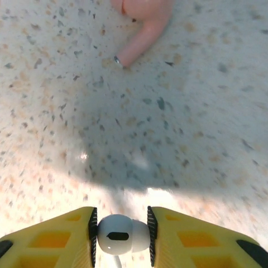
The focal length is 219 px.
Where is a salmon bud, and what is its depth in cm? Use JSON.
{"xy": [147, 37], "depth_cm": 7.8}
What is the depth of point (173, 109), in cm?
9.1
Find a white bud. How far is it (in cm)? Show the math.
Pixel: (121, 237)
Opposite edges: (123, 215), (123, 253)
Apparent size = 253 − 215 = 38 px
Actual size ≈ 1.6 cm
Distance = focal length × actual size / apparent size = 219 × 1.6 / 38 = 9.2 cm
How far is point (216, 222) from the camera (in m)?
0.107
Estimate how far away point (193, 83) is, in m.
0.086
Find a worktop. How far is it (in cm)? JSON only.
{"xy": [23, 112], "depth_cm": 10.0}
